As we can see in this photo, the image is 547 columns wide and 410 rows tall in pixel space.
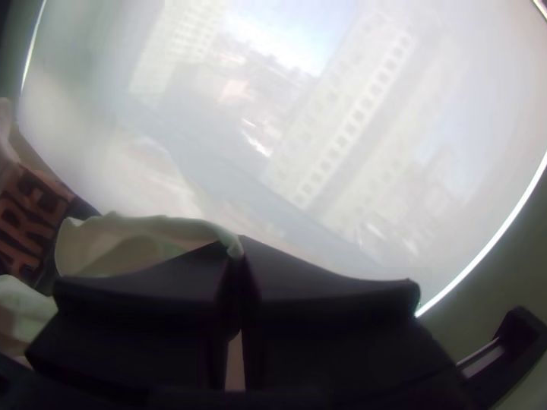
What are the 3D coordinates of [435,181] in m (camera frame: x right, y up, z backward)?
(0.406, 0.044, -0.559)

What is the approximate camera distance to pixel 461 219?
0.57m

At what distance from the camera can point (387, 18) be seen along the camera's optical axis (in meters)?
0.45

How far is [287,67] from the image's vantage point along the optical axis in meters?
0.54

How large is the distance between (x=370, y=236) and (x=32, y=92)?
1.46 metres

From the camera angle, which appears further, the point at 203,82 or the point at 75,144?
the point at 75,144

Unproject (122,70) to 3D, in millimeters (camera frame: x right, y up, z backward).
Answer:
(-445, 396, -609)

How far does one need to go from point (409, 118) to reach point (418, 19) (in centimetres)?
24.9

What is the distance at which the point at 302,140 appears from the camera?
599mm

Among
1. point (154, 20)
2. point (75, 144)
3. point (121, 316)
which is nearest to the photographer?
point (121, 316)

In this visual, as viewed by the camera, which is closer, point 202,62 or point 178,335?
point 178,335

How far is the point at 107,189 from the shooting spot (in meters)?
0.80

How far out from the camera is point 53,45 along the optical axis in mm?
602

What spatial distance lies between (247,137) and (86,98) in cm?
60.1

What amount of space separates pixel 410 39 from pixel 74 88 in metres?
1.06

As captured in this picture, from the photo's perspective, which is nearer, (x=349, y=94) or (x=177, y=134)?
(x=349, y=94)

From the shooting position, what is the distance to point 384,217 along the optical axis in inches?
24.71

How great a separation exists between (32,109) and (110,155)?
24.01 inches

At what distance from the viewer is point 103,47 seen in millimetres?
584

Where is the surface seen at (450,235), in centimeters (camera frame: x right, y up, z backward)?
(49.4, -9.9, -60.0)

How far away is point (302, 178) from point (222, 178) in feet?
0.69

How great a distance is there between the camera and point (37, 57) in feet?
2.09

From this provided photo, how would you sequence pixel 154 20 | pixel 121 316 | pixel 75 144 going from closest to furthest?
pixel 121 316 < pixel 154 20 < pixel 75 144
